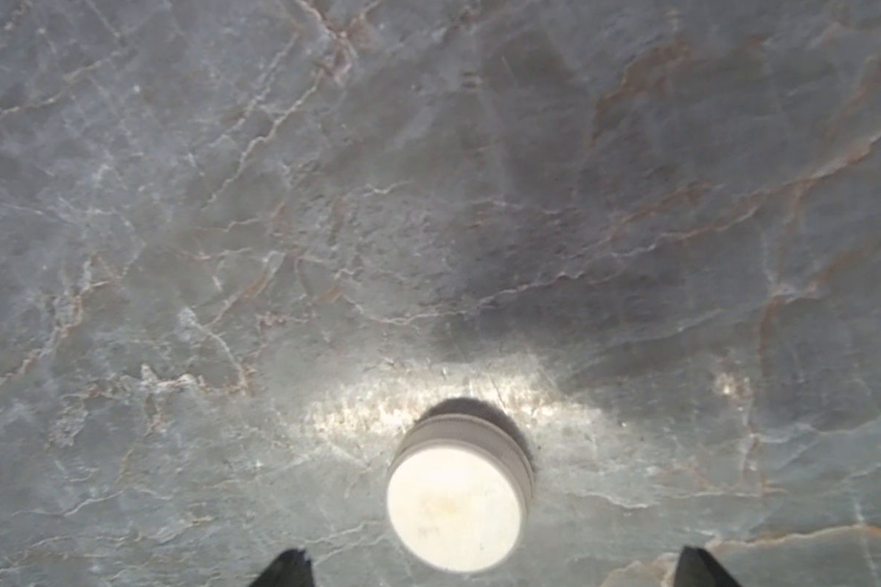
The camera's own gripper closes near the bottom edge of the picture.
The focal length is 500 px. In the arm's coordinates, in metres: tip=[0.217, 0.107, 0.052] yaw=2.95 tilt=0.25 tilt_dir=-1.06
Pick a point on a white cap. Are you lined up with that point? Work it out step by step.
White cap: pixel (458, 478)
Where the gripper would land: (513, 477)
Offset right in the image: about -0.014 m
Offset up in the image: about -0.002 m
Image right, in the arm's axes = (cos(yaw), sin(yaw)) = (cos(2.95), sin(2.95)) = (-0.982, 0.190)
Image up, in the arm's axes = (-sin(yaw), cos(yaw)) = (-0.190, -0.982)
Move = offset right * image right + offset up * image up = -0.014 * (-0.982, 0.190) + (-0.002) * (-0.190, -0.982) = (0.014, -0.001) m
Goal = tip + move = (0.217, 0.107) + (0.014, -0.001) = (0.231, 0.106) m
Distance to move = sqrt(0.014^2 + (-0.001)^2) = 0.014 m
Lined up (within 0.02 m)? 0.014 < 0.02, so yes
